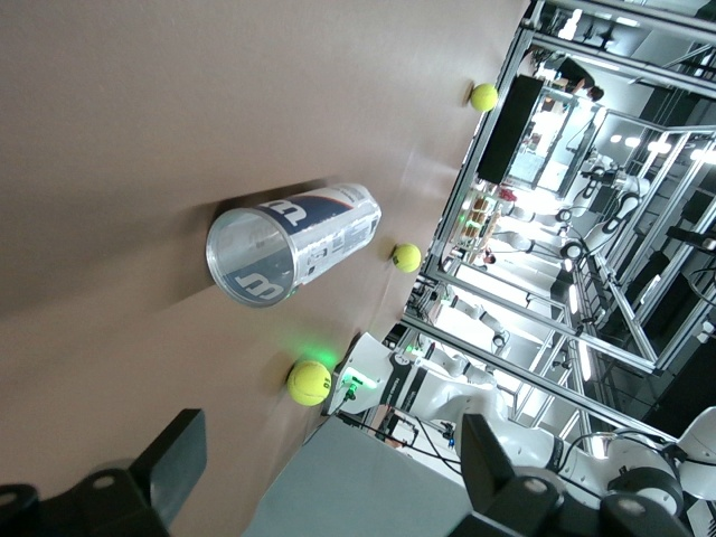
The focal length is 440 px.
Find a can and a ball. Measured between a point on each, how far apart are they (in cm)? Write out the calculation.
Can: at (266, 248), depth ≈ 31.5 cm
Ball: at (309, 377), depth ≈ 63.9 cm
Offset across the image ≈ 17.1 cm
Depth offset = 63.9 - 31.5 = 32.4 cm
Distance = √(offset across the image² + depth offset²) = √(17.1² + 32.4²) = 36.6 cm
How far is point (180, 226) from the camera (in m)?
0.287
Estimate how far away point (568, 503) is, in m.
0.104
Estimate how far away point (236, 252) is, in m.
0.323
